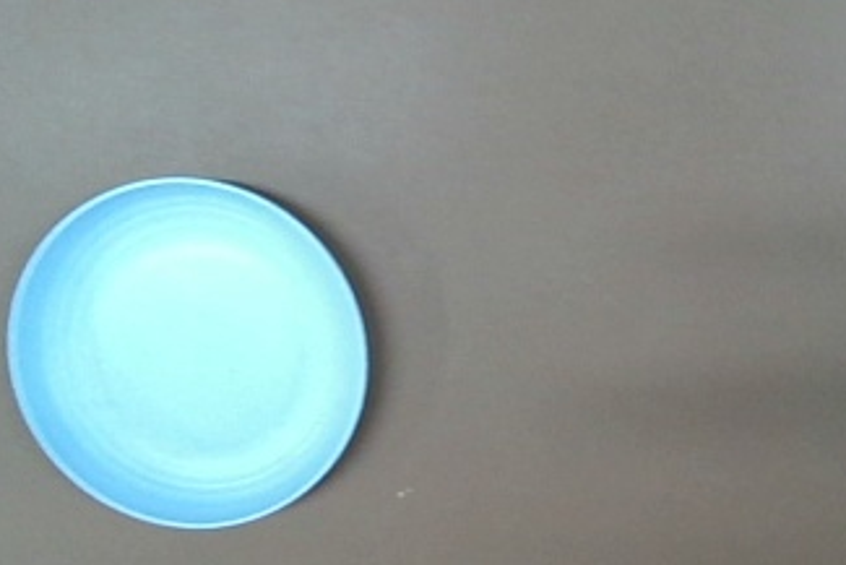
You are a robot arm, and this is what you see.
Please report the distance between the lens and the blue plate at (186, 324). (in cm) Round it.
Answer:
Its depth is about 58 centimetres.
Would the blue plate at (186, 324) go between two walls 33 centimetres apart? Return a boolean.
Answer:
true
